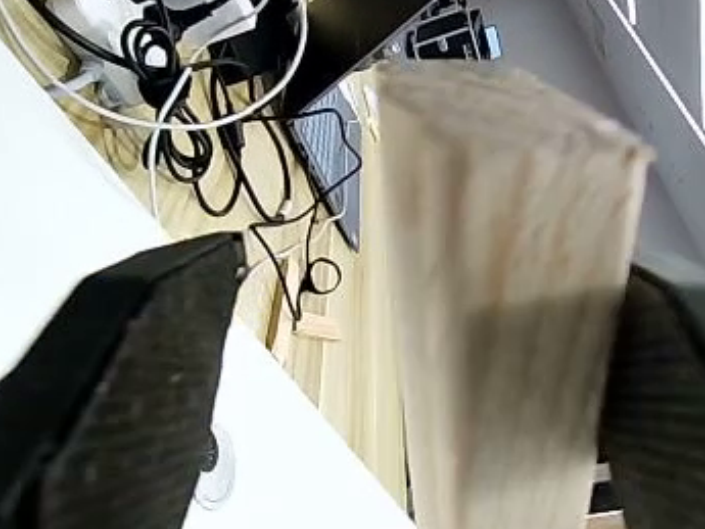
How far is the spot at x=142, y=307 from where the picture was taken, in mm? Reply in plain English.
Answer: The camera is separated from the spot at x=142, y=307 by 72 mm.
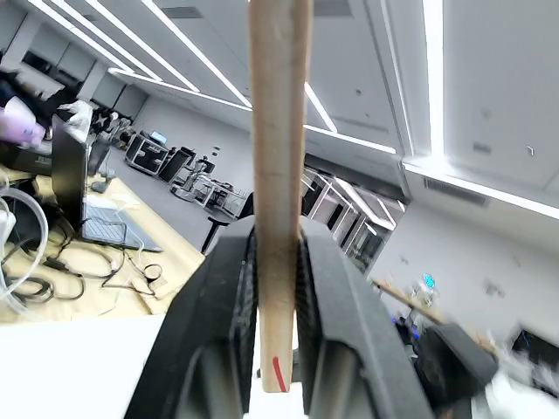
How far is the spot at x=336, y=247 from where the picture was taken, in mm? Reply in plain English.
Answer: The camera is separated from the spot at x=336, y=247 by 76 mm.
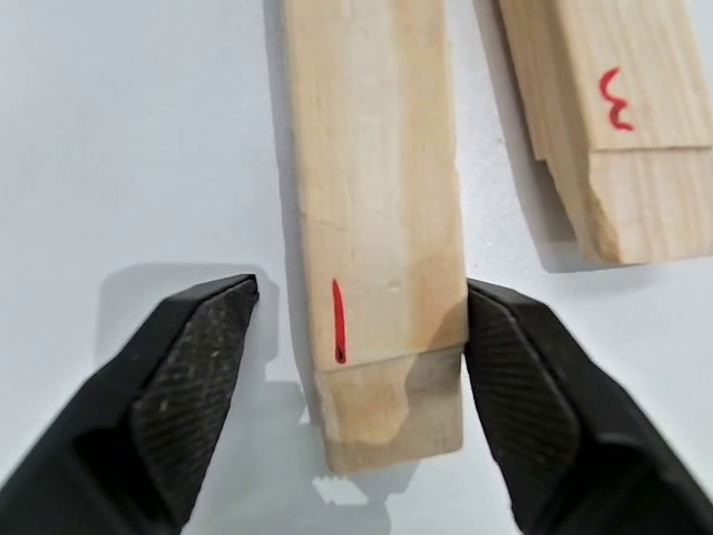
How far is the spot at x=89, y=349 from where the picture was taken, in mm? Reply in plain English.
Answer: The camera is separated from the spot at x=89, y=349 by 105 mm.
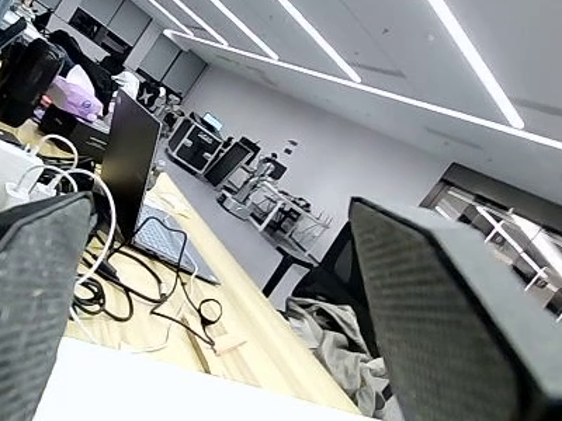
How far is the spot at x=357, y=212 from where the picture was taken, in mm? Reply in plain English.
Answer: The camera is separated from the spot at x=357, y=212 by 97 mm.
